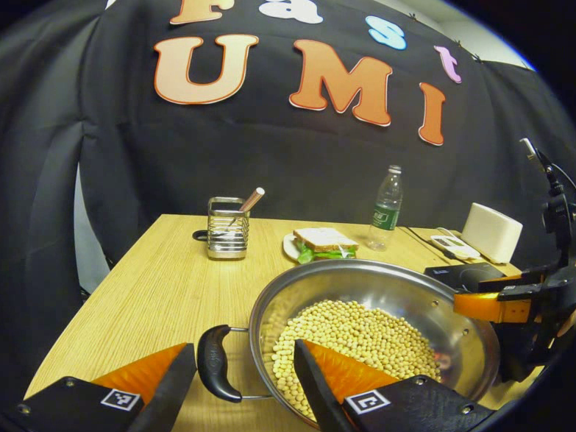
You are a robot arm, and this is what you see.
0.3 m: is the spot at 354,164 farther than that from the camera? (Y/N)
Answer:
Y
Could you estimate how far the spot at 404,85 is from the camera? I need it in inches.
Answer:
Close to 25.8 in.
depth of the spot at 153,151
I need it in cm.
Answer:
Approximately 61.2 cm.
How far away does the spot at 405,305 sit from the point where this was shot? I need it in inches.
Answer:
That's 10.6 in.
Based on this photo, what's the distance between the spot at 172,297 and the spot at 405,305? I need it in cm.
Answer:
30.8 cm
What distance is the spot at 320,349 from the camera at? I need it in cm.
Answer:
Estimated at 12.5 cm.
